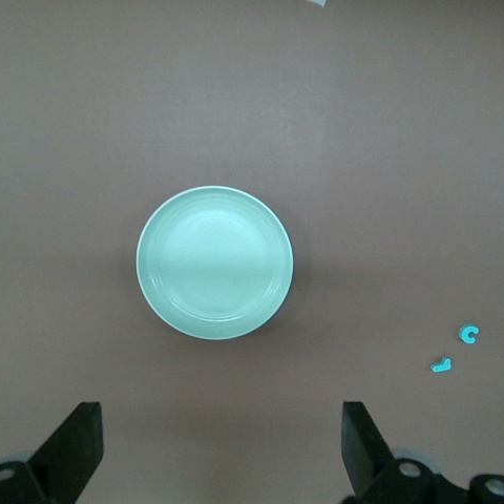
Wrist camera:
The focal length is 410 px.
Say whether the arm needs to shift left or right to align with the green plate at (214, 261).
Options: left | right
left
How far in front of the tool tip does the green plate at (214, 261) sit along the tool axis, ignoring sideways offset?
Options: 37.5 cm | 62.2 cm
37.5 cm
